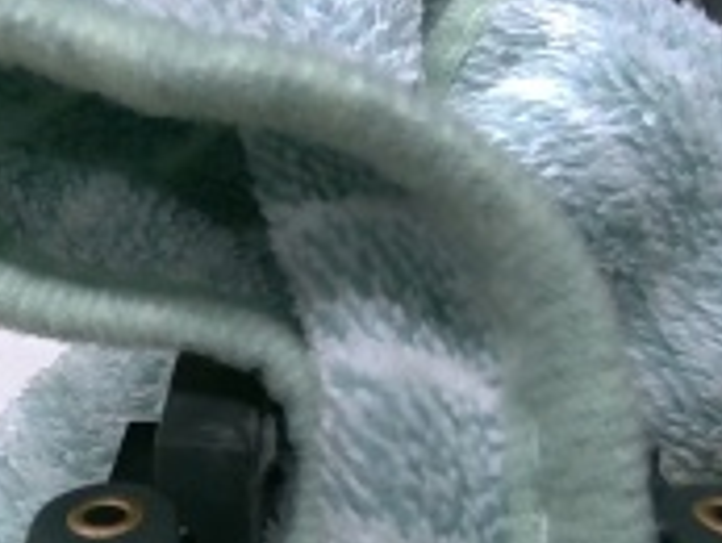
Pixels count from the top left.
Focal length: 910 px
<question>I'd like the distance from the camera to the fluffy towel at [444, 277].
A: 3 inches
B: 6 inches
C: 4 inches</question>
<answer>A</answer>
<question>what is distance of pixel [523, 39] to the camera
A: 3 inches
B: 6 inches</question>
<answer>A</answer>
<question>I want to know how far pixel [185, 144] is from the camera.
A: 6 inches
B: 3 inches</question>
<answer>B</answer>
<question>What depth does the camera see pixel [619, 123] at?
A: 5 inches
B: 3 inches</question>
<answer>B</answer>
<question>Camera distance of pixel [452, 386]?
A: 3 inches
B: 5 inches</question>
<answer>A</answer>
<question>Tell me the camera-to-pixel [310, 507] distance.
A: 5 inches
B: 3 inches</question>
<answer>B</answer>
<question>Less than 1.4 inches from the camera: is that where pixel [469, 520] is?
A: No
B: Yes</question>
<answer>A</answer>
